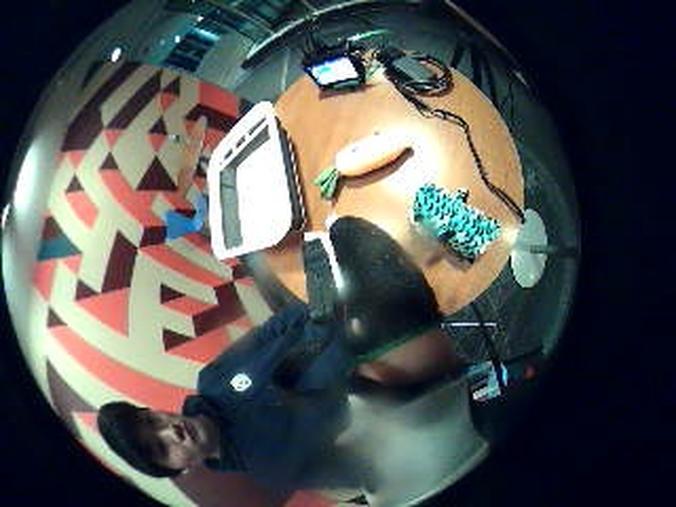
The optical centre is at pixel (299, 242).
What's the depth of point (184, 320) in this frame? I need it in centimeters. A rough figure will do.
approximately 114 cm
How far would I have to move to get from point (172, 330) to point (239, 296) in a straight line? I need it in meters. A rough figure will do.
approximately 0.79 m
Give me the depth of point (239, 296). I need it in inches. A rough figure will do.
approximately 66 in
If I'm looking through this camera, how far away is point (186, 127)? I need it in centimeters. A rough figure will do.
approximately 173 cm
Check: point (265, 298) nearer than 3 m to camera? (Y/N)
Y
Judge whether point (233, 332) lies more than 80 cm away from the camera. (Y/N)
Y
